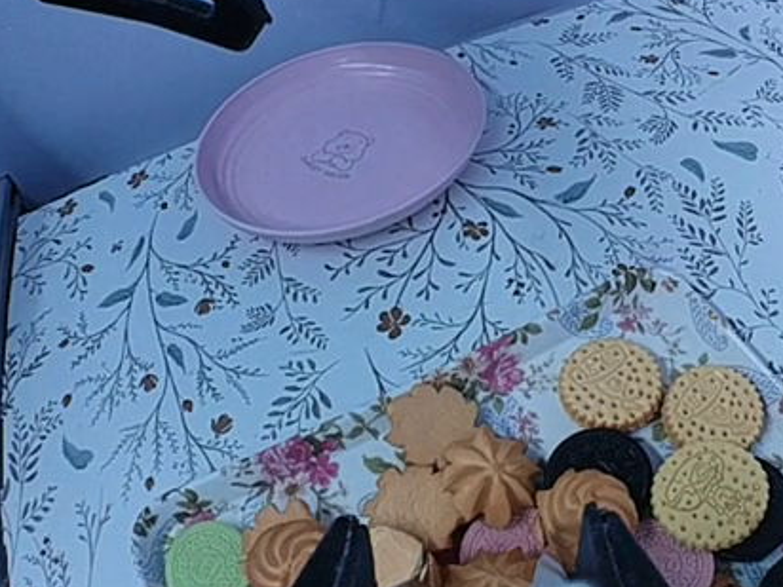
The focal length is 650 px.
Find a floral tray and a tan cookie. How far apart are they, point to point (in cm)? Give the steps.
Floral tray: pixel (329, 466), depth ≈ 27.7 cm
Tan cookie: pixel (609, 377), depth ≈ 28.3 cm
Offset across the image ≈ 13.4 cm
Depth offset = 28.3 − 27.7 = 0.6 cm
Total distance = √(offset across the image² + depth offset²) = √(13.4² + 0.6²) = 13.4 cm
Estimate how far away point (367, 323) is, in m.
0.336
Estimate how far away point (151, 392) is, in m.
0.315
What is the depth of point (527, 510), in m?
0.242
